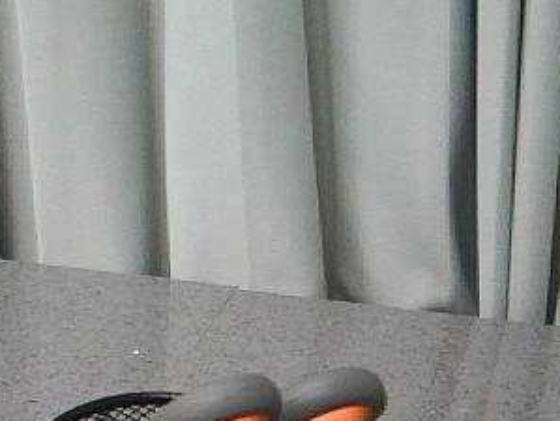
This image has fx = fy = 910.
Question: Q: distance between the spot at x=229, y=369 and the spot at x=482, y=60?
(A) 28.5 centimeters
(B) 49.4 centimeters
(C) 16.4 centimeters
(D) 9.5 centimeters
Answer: A

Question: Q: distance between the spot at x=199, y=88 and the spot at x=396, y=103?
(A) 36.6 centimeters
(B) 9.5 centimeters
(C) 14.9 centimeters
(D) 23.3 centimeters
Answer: C

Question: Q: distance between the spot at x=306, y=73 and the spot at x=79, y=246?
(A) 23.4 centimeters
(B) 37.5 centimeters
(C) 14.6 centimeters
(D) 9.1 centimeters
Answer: A

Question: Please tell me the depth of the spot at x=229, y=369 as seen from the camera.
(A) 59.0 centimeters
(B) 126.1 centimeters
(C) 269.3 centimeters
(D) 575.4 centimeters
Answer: A

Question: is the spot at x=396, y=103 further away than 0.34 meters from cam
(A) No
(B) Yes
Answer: B

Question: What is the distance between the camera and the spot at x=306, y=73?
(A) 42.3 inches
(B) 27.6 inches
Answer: B

